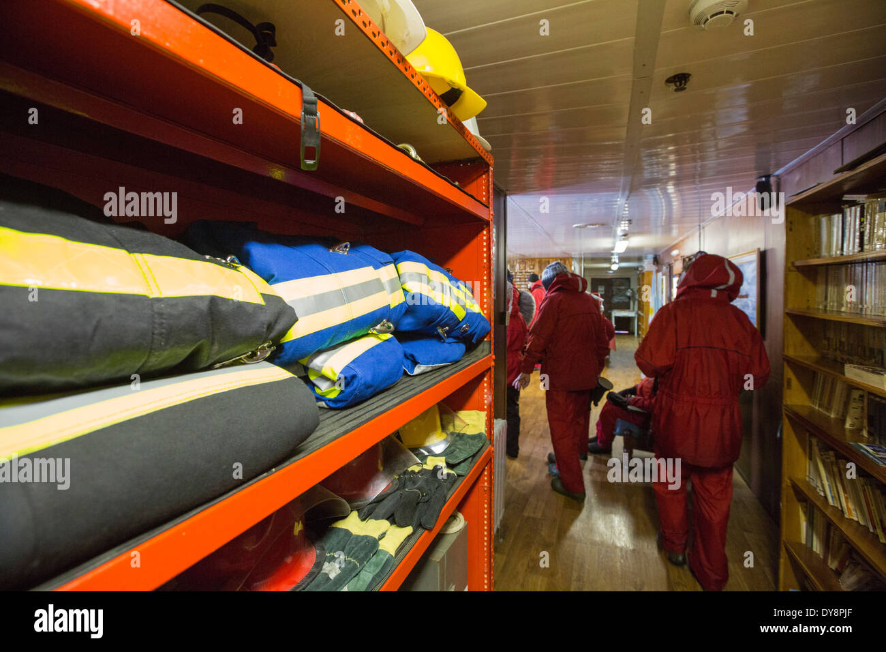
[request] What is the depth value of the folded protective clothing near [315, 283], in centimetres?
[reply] about 78.3 centimetres
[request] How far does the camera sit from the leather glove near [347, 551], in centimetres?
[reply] about 86.2 centimetres
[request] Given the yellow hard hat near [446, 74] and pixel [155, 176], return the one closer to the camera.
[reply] pixel [155, 176]
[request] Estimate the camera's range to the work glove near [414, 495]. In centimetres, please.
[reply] about 101.8 centimetres
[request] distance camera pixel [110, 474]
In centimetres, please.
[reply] about 45.1 centimetres
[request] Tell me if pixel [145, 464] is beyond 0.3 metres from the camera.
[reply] yes
